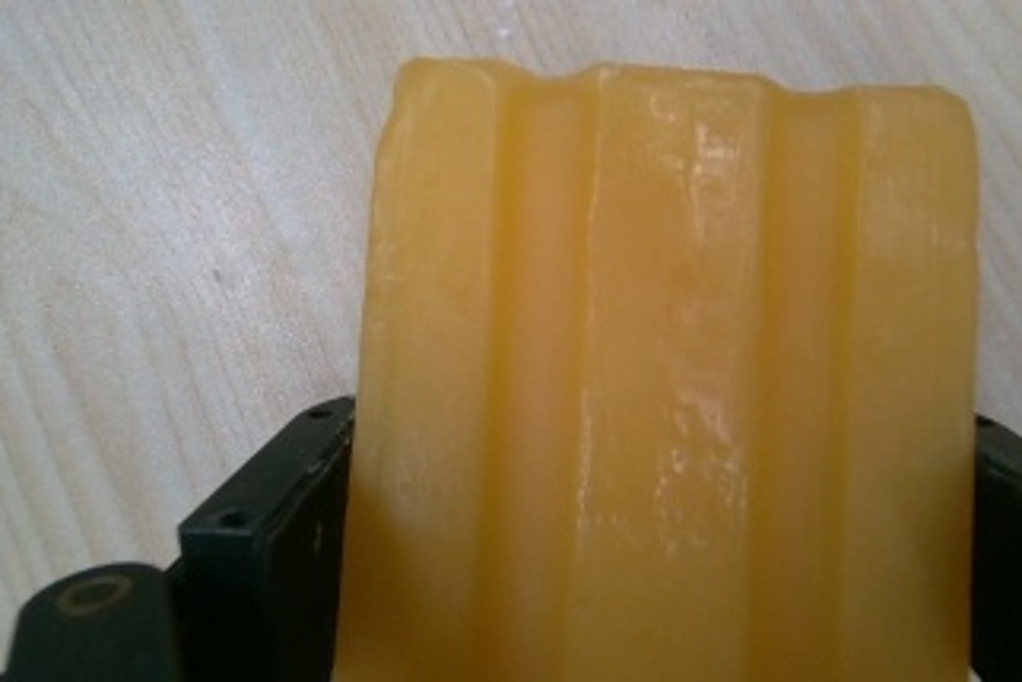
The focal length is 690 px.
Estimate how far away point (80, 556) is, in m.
0.108
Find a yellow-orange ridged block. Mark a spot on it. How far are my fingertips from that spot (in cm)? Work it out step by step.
Where the fingertips would meet: at (621, 420), depth ~ 11.2 cm
Yellow-orange ridged block: at (658, 429), depth ~ 7.2 cm
Forward = object depth - fingertip depth = 7.2 - 11.2 = -4.0 cm
Right of the fingertips ~ 0.1 cm
Down from the fingertips ~ -0.1 cm
Distance = sqrt(forward**2 + right**2 + down**2) = sqrt((-4.0)**2 + 0.1**2 + (-0.1)**2) = 4.0 cm
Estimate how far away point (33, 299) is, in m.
0.110
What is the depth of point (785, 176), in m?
0.076
